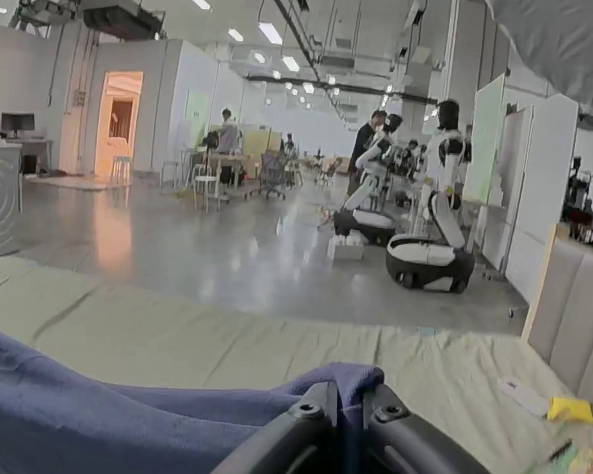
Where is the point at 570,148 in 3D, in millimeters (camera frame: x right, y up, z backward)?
(1858, 619, -1955)

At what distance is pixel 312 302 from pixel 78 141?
21.970ft

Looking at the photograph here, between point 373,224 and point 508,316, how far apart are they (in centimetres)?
187.2

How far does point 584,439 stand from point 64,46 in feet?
28.332

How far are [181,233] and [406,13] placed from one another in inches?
234.74

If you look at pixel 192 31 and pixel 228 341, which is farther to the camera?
pixel 192 31

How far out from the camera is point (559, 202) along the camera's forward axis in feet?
6.881

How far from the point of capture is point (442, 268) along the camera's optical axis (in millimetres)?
2617

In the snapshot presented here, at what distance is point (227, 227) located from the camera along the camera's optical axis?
425.1cm

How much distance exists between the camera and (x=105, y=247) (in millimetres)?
3118

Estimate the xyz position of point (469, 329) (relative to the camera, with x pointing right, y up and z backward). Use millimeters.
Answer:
(1090, -602, -2087)

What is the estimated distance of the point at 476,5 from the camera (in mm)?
4704

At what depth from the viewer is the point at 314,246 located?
378.3cm

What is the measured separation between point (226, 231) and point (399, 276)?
212.5cm

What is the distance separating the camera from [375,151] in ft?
11.942

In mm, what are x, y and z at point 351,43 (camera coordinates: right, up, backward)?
(1070, 4179, -7077)

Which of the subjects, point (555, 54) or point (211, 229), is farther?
point (211, 229)

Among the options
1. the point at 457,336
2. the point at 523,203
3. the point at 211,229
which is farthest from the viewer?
the point at 211,229

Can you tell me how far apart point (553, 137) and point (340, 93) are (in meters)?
5.104

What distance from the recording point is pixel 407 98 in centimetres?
645.2

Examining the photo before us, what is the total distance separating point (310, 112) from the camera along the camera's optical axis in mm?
6881

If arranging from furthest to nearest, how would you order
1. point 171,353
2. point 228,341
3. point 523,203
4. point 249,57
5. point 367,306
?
point 249,57
point 523,203
point 367,306
point 228,341
point 171,353
